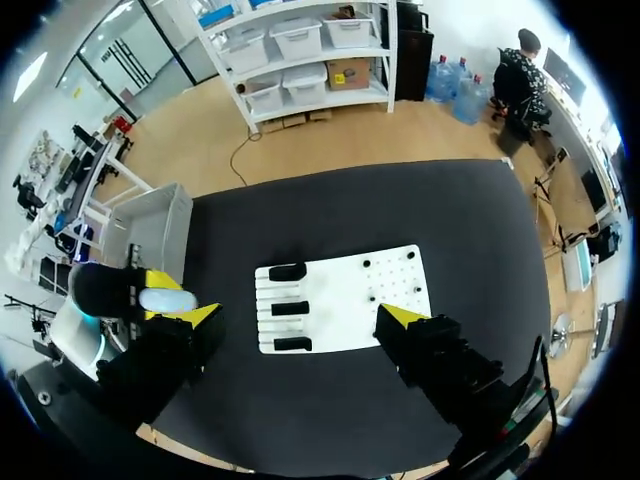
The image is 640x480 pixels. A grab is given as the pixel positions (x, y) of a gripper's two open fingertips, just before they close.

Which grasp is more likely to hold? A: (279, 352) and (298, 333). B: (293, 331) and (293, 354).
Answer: B

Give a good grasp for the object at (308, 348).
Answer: [[294, 330], [295, 355]]

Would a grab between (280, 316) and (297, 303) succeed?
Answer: No

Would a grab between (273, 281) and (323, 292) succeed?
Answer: No

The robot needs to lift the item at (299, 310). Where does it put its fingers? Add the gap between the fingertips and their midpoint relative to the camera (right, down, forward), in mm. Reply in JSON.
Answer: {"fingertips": [[292, 296], [293, 321]], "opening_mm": 41, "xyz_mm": [-24, 124, 332]}

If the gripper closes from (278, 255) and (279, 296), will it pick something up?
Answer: Yes

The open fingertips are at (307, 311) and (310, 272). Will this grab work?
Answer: No

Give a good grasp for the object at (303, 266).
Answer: [[290, 261], [291, 288]]

